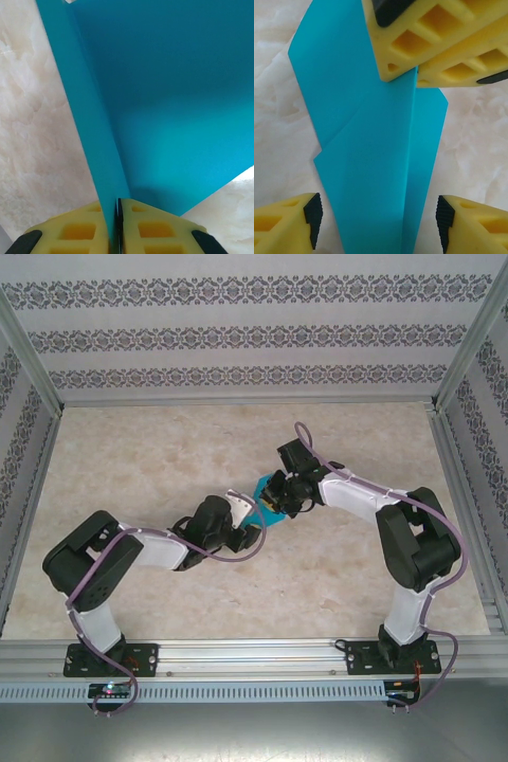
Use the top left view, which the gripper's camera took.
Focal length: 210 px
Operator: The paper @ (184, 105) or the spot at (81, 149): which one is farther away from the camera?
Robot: spot at (81, 149)
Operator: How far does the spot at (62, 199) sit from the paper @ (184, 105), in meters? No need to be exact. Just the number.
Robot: 0.21
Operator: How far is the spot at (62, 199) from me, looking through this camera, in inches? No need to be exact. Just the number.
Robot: 10
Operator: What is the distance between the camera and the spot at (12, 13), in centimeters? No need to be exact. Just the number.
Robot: 16
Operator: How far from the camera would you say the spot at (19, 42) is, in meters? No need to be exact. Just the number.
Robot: 0.17
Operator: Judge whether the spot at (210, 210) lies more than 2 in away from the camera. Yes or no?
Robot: yes
